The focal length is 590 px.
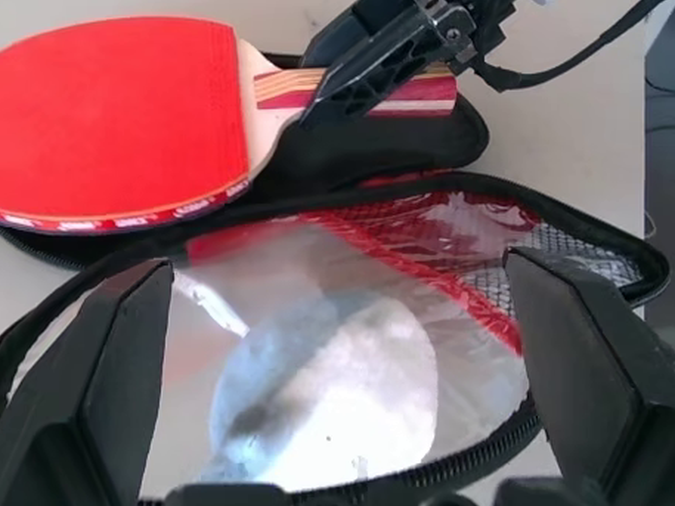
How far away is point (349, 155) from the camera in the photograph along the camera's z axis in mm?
344

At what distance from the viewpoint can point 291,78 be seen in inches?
12.70

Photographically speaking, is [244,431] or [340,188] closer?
[244,431]

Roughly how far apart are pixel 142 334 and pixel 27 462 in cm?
3.5

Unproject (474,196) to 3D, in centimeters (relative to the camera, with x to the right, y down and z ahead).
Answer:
(7.6, -3.1, 33.3)

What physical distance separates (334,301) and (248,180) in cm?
10.7

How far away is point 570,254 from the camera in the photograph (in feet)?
1.00

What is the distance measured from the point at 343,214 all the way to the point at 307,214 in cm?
1.8

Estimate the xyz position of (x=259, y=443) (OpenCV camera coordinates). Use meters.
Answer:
(-0.023, 0.057, 0.173)

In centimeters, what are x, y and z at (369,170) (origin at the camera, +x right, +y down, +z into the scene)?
(1.8, -4.7, 33.7)

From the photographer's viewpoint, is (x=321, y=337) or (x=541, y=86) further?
(x=541, y=86)

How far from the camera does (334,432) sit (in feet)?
0.57

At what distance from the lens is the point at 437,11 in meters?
0.27

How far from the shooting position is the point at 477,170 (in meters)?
0.36

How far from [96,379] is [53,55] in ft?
1.01

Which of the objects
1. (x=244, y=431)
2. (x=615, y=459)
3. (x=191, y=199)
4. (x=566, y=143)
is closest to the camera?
(x=615, y=459)

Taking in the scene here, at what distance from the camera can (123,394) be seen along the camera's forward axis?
0.09 meters

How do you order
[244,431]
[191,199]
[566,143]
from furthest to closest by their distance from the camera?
[566,143] → [191,199] → [244,431]

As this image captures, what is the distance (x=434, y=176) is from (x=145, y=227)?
0.16 metres

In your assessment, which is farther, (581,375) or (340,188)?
(340,188)

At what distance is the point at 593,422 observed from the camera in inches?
3.57

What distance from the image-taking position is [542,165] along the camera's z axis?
0.37 metres

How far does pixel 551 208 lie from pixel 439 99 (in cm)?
8.5
